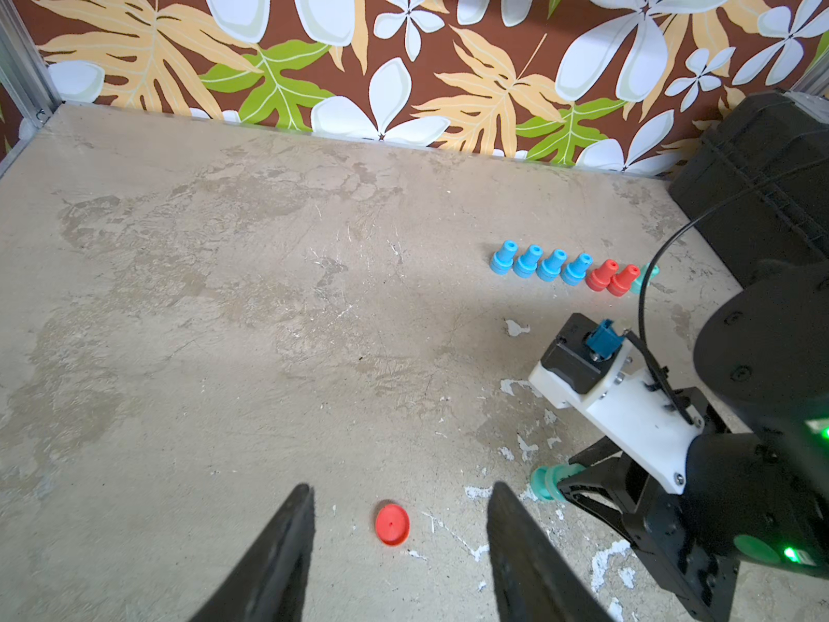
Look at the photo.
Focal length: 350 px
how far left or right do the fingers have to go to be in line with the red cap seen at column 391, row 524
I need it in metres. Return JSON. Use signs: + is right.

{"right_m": -0.010}

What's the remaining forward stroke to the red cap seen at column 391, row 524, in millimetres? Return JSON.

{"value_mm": 107}

